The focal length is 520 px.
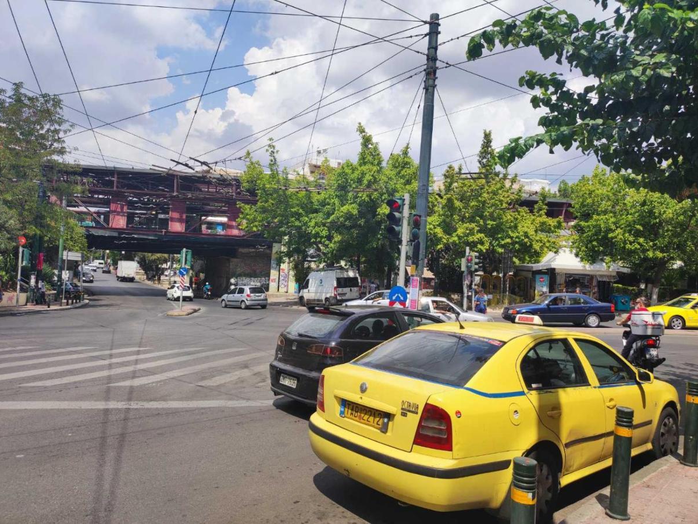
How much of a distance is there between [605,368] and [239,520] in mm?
3533

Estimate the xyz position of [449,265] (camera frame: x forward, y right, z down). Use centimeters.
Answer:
(3904, 748, 28)

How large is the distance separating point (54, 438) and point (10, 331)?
12.6 meters

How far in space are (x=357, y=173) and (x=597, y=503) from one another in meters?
28.9

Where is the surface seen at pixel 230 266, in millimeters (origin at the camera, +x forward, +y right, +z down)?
(50275, -11418, 469)

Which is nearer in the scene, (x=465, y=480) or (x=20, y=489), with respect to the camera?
(x=465, y=480)

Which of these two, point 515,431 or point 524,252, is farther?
point 524,252

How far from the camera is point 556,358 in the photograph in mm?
4493

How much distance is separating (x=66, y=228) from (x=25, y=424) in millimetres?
25547

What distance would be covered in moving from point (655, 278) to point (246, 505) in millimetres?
33382

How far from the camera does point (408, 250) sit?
12610 mm

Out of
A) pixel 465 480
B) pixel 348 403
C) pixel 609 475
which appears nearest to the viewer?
pixel 465 480

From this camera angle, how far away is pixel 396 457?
367 centimetres

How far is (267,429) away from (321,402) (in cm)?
209

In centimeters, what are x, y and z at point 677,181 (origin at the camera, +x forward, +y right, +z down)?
(739, 463, -114)

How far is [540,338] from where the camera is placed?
174 inches

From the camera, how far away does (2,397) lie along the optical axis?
7416 mm

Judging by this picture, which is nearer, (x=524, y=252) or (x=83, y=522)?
(x=83, y=522)

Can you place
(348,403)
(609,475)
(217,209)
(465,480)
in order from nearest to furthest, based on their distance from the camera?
(465,480), (348,403), (609,475), (217,209)

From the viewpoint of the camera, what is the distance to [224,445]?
5.68 m

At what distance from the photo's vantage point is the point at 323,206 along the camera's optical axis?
33.9 metres

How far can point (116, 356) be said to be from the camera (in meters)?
11.5

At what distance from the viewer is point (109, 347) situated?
42.1 feet
